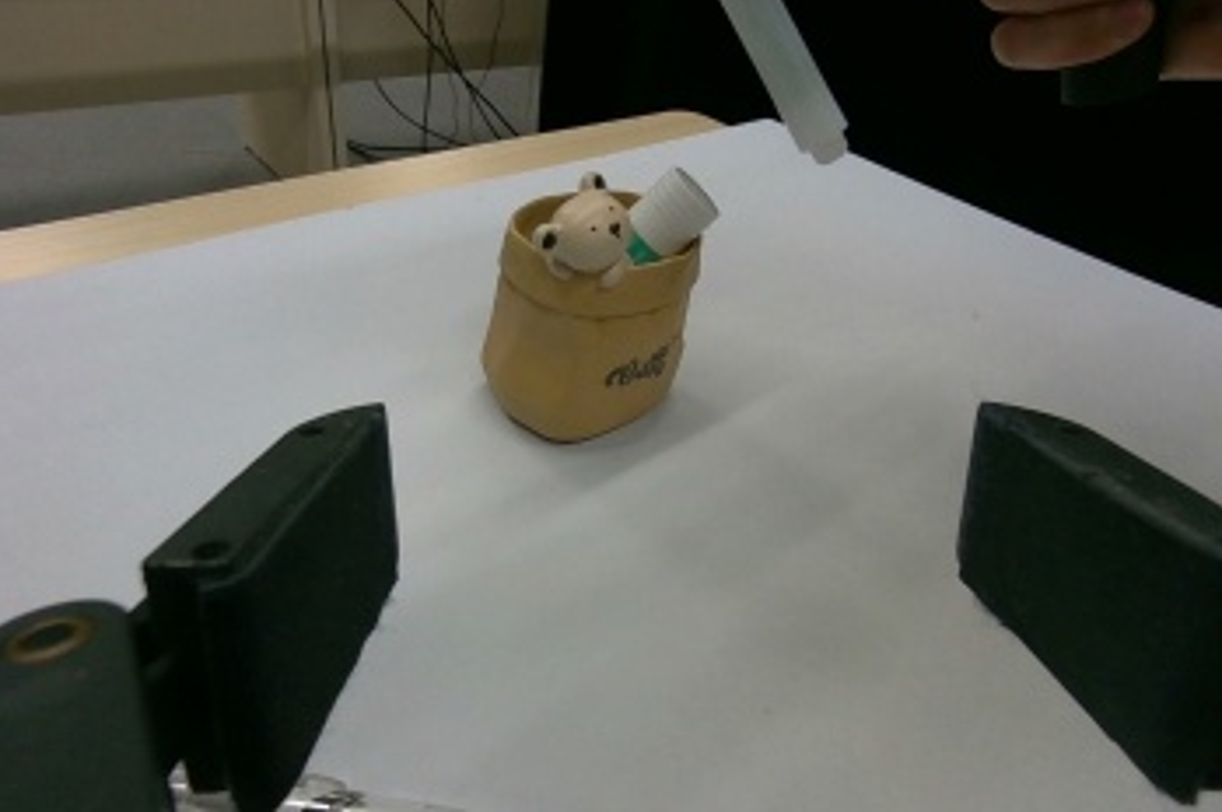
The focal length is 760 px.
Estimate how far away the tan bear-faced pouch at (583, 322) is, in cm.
30.2
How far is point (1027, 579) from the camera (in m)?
0.086
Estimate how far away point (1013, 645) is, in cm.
25.5
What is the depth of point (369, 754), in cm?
20.0
